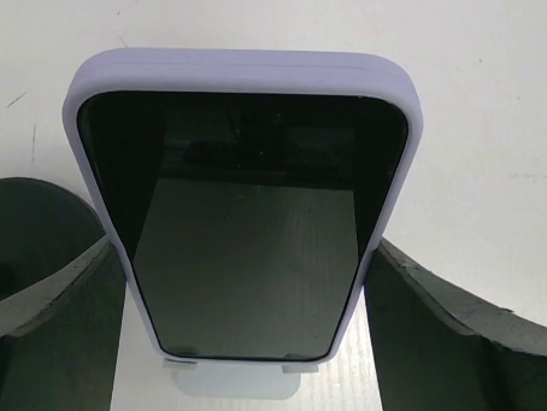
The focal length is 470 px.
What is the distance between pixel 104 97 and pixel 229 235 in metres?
0.05

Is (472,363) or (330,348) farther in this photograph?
(330,348)

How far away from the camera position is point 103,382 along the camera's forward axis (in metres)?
0.11

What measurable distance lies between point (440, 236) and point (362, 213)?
17.6 centimetres

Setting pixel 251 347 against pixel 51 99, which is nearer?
pixel 251 347

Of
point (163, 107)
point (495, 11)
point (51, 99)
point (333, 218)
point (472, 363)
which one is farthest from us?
point (495, 11)

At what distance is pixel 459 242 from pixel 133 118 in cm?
23.2

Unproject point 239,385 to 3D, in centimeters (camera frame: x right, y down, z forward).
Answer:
(-1.9, 9.7, 25.6)

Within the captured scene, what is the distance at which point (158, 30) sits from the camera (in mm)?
291

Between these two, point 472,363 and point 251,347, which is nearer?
point 472,363

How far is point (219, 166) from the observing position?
0.356 feet

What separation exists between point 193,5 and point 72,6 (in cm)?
7.7

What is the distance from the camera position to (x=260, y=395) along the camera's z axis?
258mm

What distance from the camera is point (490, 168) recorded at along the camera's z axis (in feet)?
0.95

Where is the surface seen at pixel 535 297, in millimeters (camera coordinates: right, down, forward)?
(151, 53, 278)

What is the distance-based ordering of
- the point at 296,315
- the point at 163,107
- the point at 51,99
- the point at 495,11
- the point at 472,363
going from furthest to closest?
1. the point at 495,11
2. the point at 51,99
3. the point at 296,315
4. the point at 163,107
5. the point at 472,363

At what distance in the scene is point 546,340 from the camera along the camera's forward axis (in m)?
0.07

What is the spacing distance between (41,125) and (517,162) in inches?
11.37

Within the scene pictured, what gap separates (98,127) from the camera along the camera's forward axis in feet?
0.33

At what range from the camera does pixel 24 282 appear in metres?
0.25

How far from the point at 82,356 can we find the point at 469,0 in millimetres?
317

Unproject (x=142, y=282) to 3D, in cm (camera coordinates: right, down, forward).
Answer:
(-4.2, 2.4, 14.9)

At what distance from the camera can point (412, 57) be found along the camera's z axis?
0.982 feet
